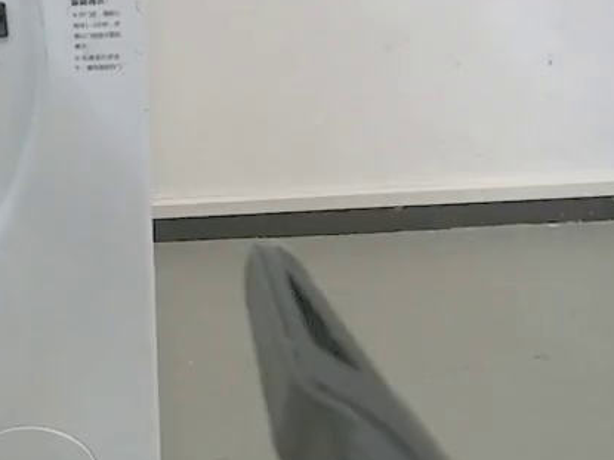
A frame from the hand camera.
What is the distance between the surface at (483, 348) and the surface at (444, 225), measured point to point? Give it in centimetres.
Roughly 26.2 centimeters
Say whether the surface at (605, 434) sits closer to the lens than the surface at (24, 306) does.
No
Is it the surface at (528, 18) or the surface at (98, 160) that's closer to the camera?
The surface at (98, 160)
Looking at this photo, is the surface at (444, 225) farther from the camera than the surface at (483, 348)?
Yes
